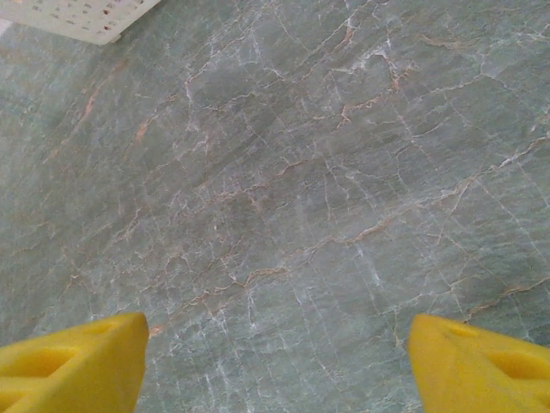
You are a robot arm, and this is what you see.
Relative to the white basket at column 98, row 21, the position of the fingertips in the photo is lower.
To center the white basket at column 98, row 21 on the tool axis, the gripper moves 17.1 centimeters to the left and 8.9 centimeters up.
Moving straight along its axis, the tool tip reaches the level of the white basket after 28.9 centimeters.
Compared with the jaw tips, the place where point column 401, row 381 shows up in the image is lower.
